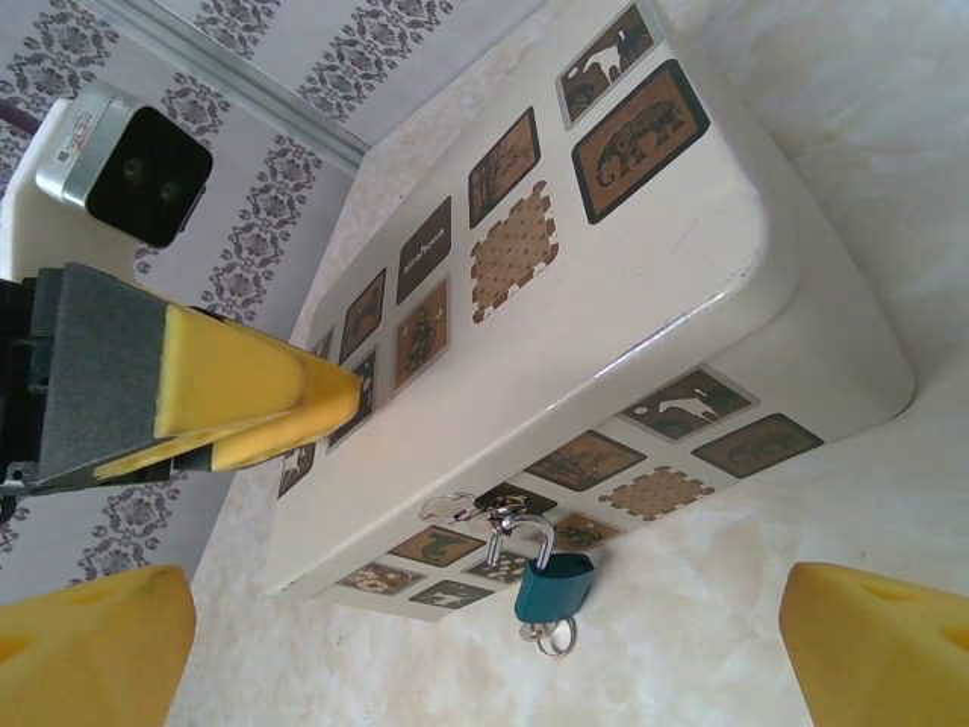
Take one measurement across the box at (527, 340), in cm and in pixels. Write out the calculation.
True span ≈ 17.9 cm
Edges: (445, 155), (615, 536)
Span in pixels = √((615 - 445)² + (536 - 155)²) = 417 px
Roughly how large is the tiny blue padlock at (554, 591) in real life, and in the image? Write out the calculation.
True span ≈ 2.4 cm
Edges: (554, 555), (554, 621)
Span in pixels = 621 - 555 = 66 px
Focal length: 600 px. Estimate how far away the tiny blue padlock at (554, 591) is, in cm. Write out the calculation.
Depth = focal length · true span / span in pixels = 600 · 2.4 / 66 = 21.8 cm
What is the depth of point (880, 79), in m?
0.210
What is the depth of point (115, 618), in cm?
7.5
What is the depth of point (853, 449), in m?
0.170
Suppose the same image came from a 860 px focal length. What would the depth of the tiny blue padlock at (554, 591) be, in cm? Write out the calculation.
Depth = focal length · true span / span in pixels = 860 · 2.4 / 66 = 31.3 cm
